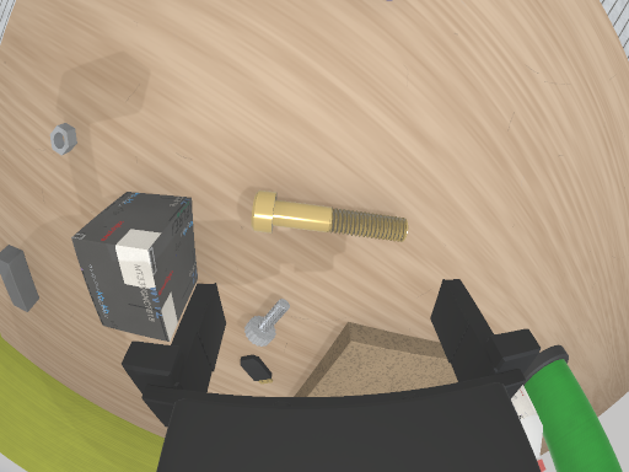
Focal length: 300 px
> Range to the box at (140,262) in centimetres? Round it. Number only.
13
> The block at (17,278) from the nut at (59,141), distance in centimetres? Round it. Number only.
17
> Of the two, the bolt at (323,219) and the plug at (256,369), which one is farther back?
plug
> the camera and the spot at pixel (536,210) more than 50 centimetres apart?
no
> Does the block at (17,278) lie beyond 10 centimetres of the camera?
yes
